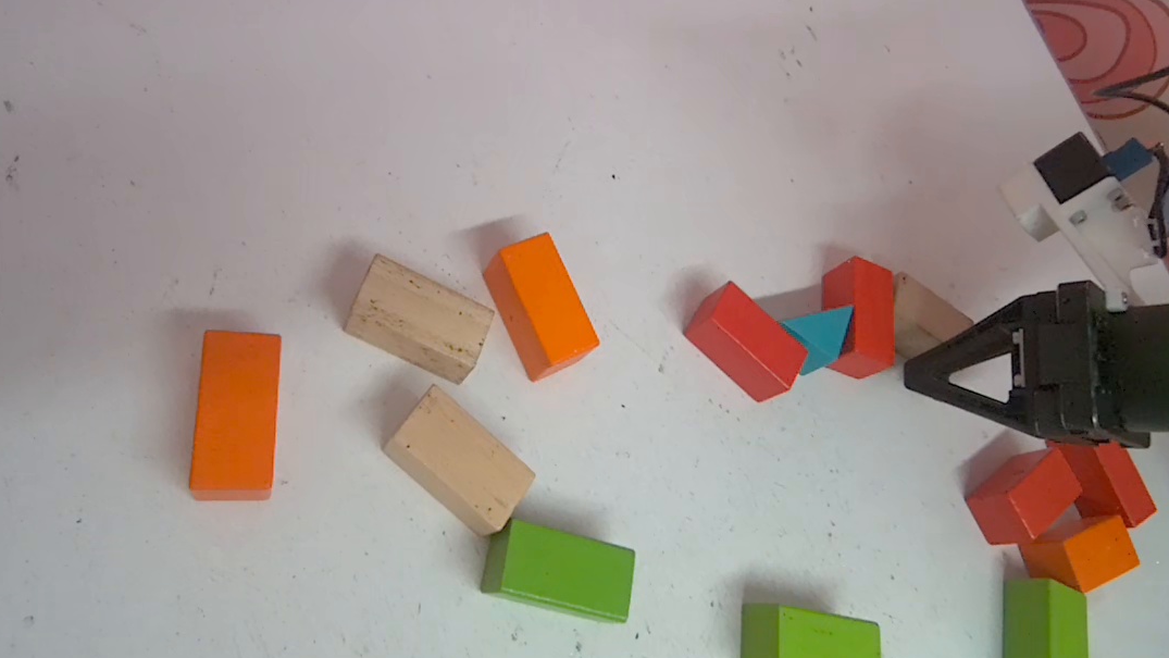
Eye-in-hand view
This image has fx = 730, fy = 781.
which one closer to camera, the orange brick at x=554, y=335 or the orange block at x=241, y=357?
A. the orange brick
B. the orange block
B

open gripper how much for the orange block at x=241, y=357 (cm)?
2.9 cm

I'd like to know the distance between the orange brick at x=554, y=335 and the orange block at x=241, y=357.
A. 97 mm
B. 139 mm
B

